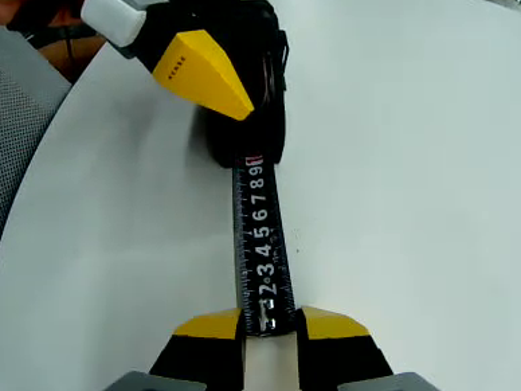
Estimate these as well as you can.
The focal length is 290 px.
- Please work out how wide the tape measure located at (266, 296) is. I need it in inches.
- 0.9 in
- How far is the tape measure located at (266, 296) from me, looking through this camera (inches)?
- 4.6 in
